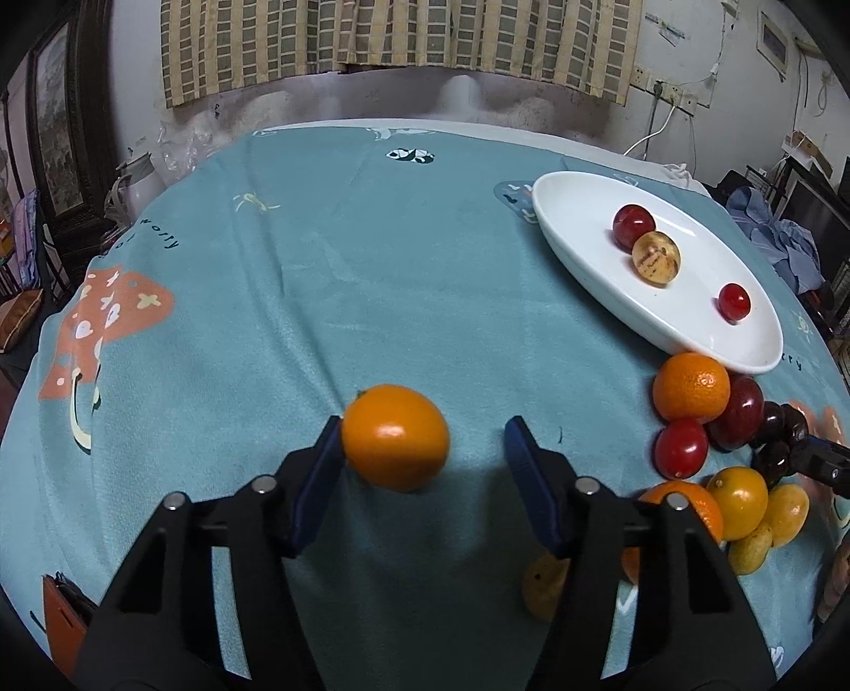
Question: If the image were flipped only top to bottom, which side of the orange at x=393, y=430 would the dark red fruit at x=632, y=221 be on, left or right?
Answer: right

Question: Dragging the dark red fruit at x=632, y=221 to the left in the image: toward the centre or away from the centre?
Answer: toward the centre

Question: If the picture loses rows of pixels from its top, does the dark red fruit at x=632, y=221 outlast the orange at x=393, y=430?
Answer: no

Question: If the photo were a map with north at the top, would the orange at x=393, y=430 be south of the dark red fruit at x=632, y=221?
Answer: yes

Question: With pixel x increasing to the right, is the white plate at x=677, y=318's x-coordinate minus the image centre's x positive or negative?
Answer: positive

